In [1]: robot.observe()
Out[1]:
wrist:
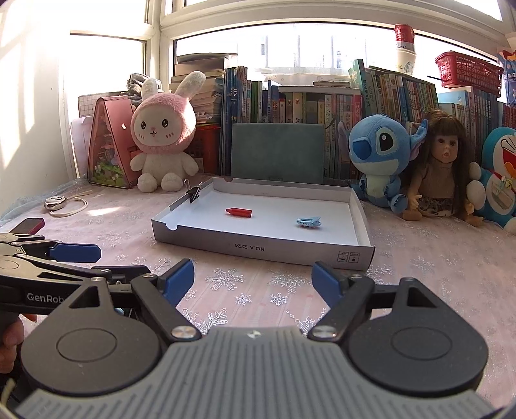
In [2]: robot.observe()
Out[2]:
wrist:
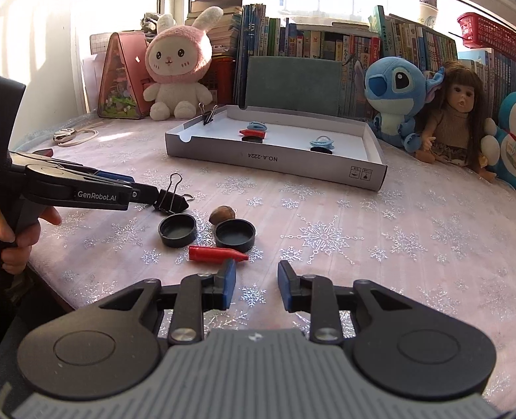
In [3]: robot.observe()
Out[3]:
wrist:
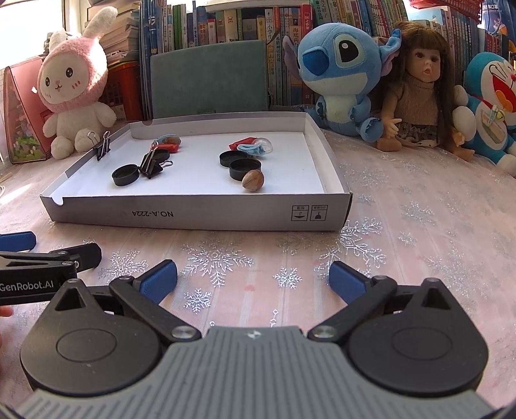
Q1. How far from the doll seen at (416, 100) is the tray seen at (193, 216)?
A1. Roughly 386 millimeters in a straight line.

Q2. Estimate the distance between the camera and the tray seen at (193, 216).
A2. 178 millimeters from the camera.

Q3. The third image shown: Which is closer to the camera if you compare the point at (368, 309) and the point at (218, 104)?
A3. The point at (368, 309) is nearer the lens.

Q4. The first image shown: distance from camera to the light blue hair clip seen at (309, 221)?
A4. Somewhere near 367 millimeters.

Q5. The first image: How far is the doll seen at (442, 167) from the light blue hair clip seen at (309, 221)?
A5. Close to 323 millimeters.

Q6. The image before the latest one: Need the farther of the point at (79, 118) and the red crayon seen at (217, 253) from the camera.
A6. The point at (79, 118) is more distant.

